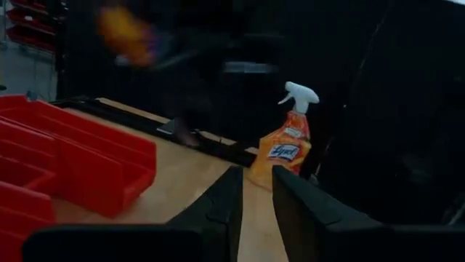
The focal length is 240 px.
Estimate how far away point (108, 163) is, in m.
0.327
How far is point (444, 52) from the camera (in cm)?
112.9
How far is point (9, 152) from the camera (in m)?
0.341
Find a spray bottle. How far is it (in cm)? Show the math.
Position in the image: (286, 139)
Edge pixels: (265, 188), (310, 89)
Span in the image = sqrt((310 - 265)^2 + (188 - 89)^2) = 109 px
Physical span: about 26.8 cm
Distance = focal length * physical span / span in the image = 240 * 26.8 / 109 = 59.0 cm
